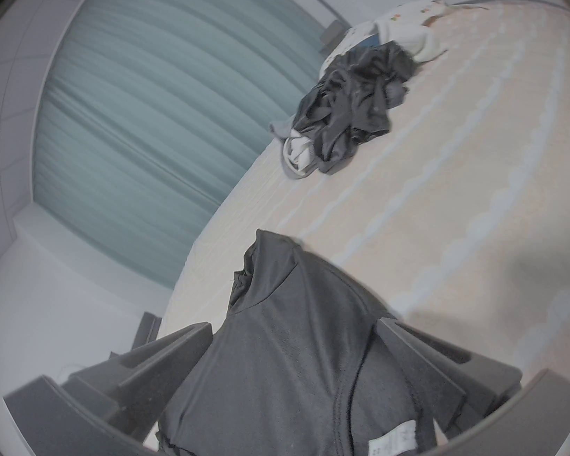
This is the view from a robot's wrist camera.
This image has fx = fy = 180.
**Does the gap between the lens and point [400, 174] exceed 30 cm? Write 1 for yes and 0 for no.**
0

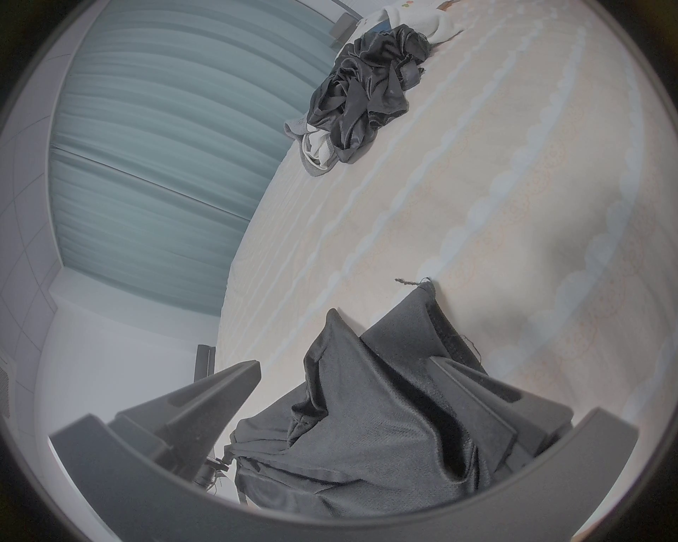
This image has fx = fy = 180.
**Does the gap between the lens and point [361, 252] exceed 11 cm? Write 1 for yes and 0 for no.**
1

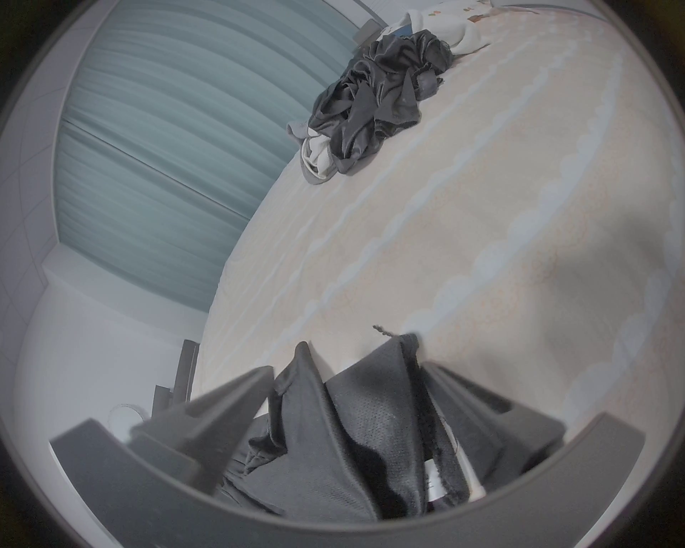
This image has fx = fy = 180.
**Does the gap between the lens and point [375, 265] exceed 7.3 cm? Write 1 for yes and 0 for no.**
1

